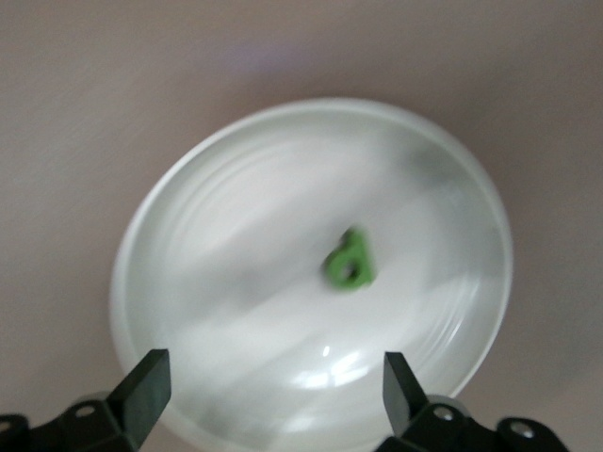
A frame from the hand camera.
In the wrist view, how should the gripper be shifted to sit in line with the plate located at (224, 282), in inches?
Slide 1.2 in to the left and 1.1 in up.

Is the gripper going to be short of the plate even after moving 2.9 in in the direction it points?
no

